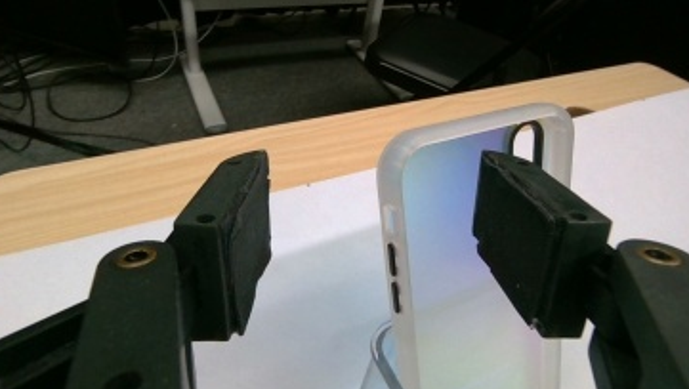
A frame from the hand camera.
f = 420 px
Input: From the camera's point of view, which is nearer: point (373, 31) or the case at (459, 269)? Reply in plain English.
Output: That would be the case at (459, 269).
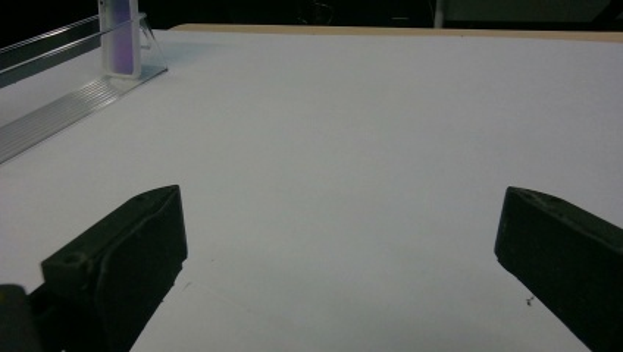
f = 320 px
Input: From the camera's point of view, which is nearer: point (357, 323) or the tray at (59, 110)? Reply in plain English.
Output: That would be point (357, 323).
